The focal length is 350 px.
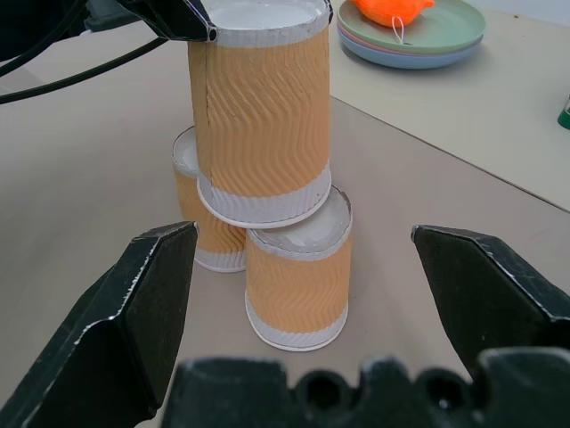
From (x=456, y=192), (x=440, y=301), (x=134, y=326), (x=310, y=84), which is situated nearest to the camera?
(x=134, y=326)

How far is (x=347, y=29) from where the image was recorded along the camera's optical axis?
17.36 inches

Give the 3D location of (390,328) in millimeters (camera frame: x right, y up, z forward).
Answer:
(69, -73, 218)

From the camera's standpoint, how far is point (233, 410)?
4.4 cm

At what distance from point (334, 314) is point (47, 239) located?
225 millimetres

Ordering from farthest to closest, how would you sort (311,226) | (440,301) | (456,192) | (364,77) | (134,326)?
(364,77) → (456,192) → (311,226) → (440,301) → (134,326)

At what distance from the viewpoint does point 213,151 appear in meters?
0.148

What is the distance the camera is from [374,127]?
36.7 centimetres

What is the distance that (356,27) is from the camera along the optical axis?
1.584 feet

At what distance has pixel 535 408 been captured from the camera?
0.046m

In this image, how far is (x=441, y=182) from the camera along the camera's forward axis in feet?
1.014

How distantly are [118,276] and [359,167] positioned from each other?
28.4cm

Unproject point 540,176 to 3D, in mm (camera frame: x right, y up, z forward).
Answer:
(232, 31, 312)

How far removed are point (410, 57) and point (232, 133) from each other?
357 millimetres

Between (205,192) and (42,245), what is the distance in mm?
181

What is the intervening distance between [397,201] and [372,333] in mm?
121

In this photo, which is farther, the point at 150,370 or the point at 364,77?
the point at 364,77

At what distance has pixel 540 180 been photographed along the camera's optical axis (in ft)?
1.012

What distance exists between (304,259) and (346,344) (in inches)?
3.38

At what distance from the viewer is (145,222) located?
0.280 metres

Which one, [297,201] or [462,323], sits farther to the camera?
[297,201]

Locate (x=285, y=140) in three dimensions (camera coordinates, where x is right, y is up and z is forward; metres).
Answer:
(0.002, 0.028, 0.140)
